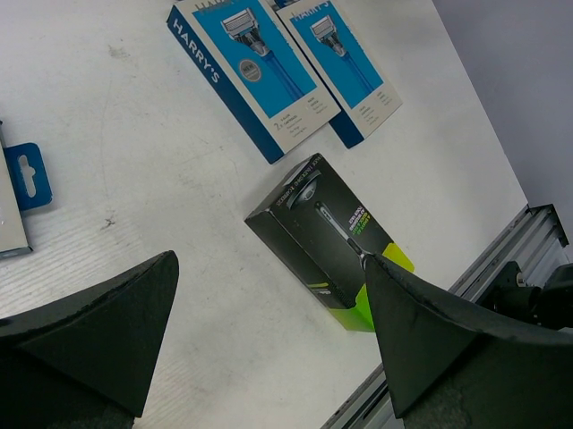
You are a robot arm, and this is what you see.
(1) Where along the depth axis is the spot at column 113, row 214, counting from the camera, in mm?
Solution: Looks like 313 millimetres.
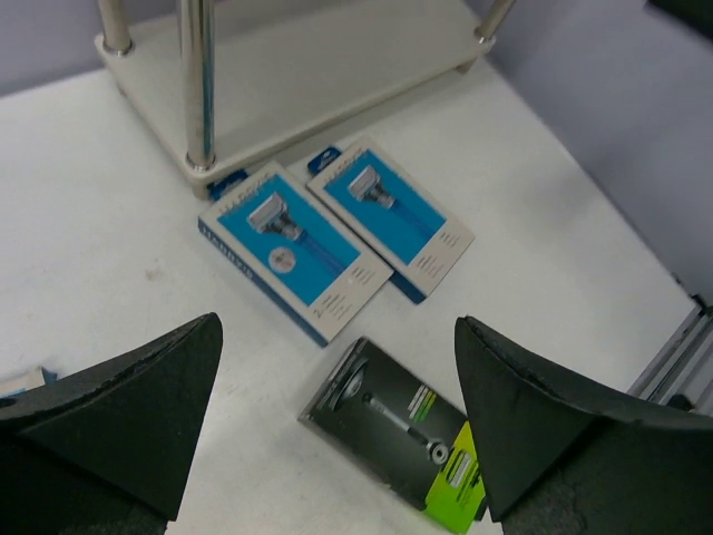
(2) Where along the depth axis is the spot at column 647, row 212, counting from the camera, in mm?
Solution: Looks like 721 millimetres.
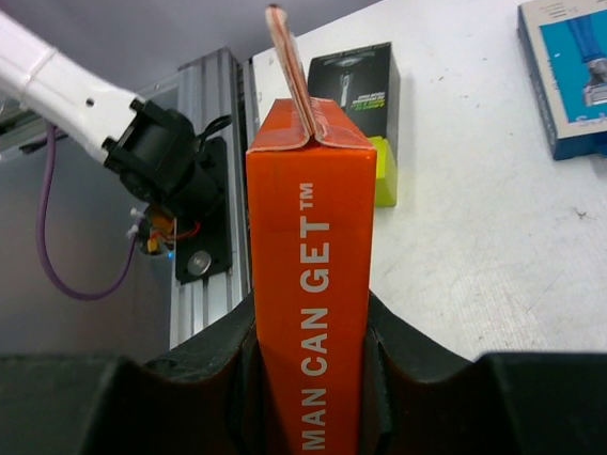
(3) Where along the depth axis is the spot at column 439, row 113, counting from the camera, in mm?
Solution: Looks like 459 millimetres.
